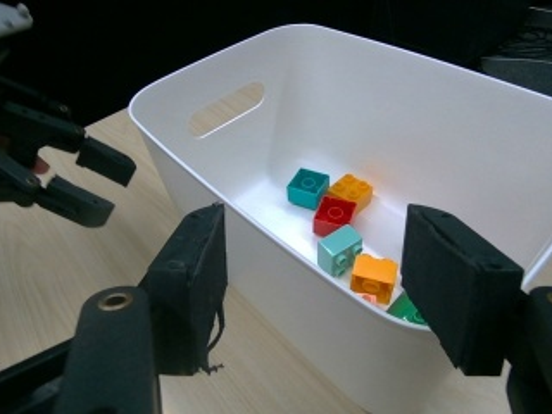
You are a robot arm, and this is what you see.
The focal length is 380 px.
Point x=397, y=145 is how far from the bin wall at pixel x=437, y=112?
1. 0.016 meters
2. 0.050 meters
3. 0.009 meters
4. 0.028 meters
2
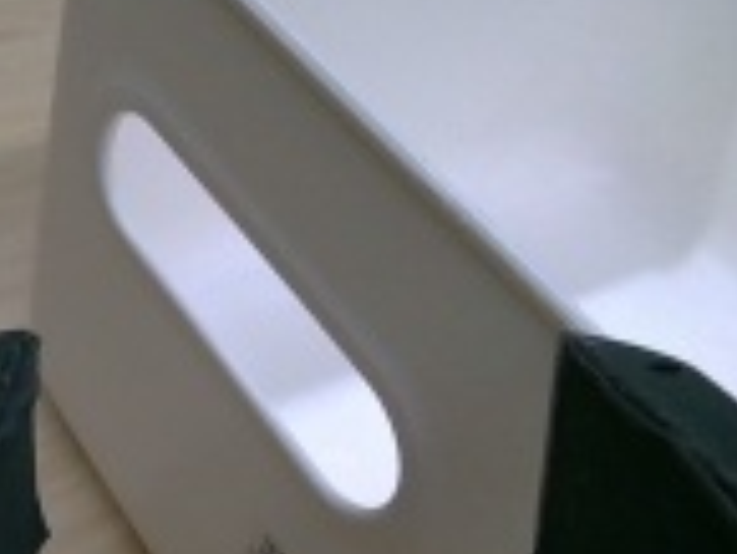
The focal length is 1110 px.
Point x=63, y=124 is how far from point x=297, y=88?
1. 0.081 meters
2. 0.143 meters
1
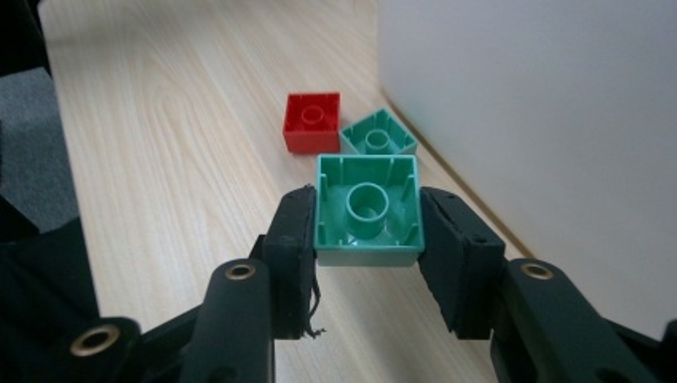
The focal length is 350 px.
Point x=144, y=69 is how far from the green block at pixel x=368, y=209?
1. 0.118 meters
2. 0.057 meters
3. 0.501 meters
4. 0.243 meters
4
